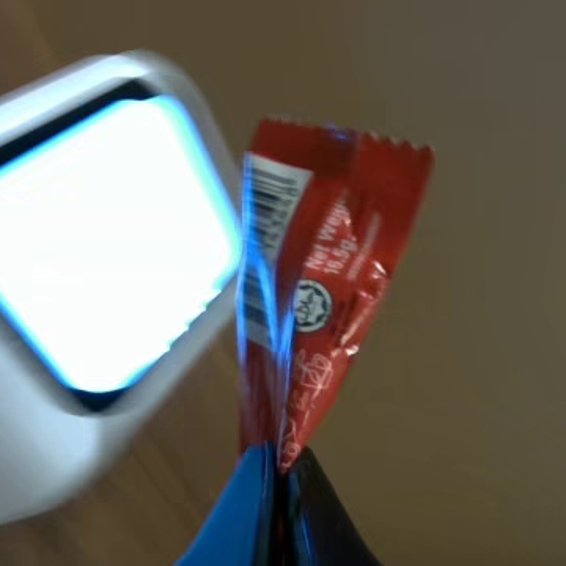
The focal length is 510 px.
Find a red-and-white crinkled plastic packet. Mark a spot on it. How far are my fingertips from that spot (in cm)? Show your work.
Where the fingertips would meet: pixel (278, 468), depth ≈ 9.5 cm
Red-and-white crinkled plastic packet: pixel (335, 180), depth ≈ 7.9 cm
Ahead = object depth - fingertip depth = 7.9 - 9.5 = -1.6 cm
Right of the fingertips ≈ 0.9 cm
Down from the fingertips ≈ -5.0 cm
Total distance = √(ahead² + right² + down²) = √((-1.6)² + 0.9² + (-5.0)²) = 5.3 cm
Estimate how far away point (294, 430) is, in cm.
8.1
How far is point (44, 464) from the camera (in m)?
0.131
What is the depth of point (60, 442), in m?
0.134
